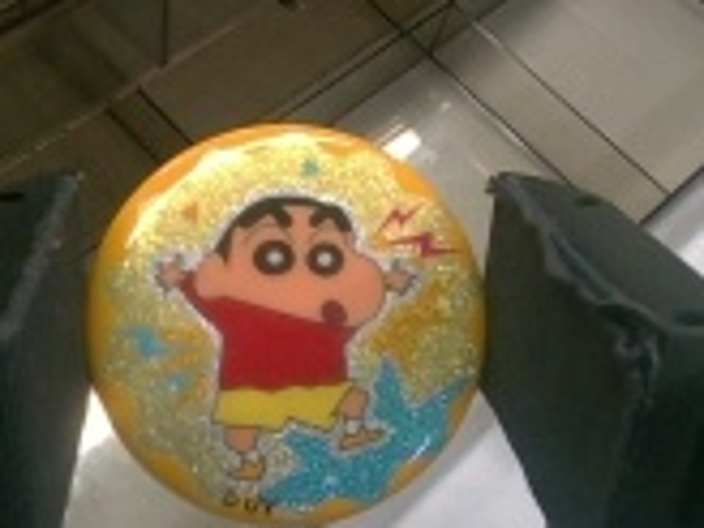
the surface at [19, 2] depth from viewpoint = 0.131 m.
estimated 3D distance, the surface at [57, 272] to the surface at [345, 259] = 0.032 m.
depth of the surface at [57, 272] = 0.094 m.
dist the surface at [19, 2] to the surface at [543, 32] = 0.150 m.
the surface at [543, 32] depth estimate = 0.246 m.
